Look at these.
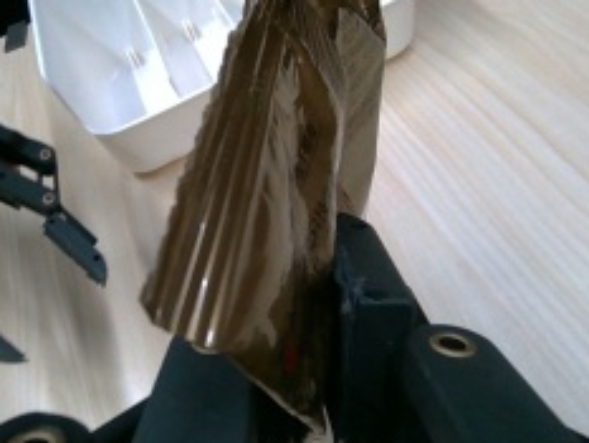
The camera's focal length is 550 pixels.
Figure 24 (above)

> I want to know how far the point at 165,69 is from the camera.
roughly 376 millimetres
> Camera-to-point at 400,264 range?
roughly 284 millimetres
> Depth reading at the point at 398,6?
roughly 332 millimetres
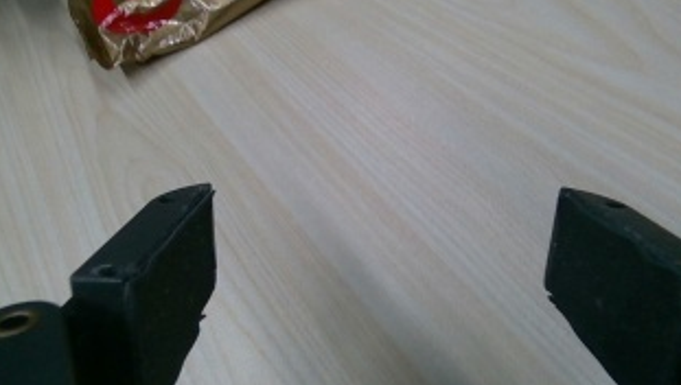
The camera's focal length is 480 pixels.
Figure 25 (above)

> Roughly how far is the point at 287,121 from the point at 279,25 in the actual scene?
roughly 58 millimetres
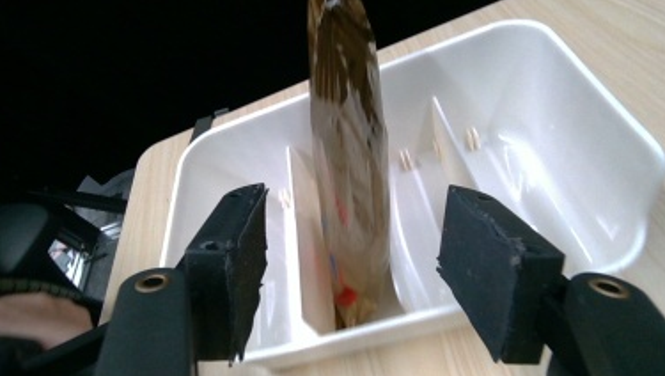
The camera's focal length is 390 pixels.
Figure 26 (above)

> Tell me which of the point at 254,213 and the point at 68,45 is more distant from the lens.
the point at 68,45
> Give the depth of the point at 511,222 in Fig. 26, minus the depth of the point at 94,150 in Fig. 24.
-307 millimetres
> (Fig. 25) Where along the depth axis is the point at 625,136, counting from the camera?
roughly 158 millimetres
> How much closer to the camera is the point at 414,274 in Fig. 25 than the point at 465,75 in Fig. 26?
101 millimetres
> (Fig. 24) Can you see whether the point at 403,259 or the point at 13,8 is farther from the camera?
the point at 13,8
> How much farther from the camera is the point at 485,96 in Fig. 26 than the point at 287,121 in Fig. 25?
75 millimetres
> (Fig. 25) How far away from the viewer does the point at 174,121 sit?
roughly 200 millimetres
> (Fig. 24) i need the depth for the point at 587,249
roughly 268 millimetres
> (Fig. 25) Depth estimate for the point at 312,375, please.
roughly 139 millimetres
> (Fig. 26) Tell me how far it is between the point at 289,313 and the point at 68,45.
roughly 1074 millimetres
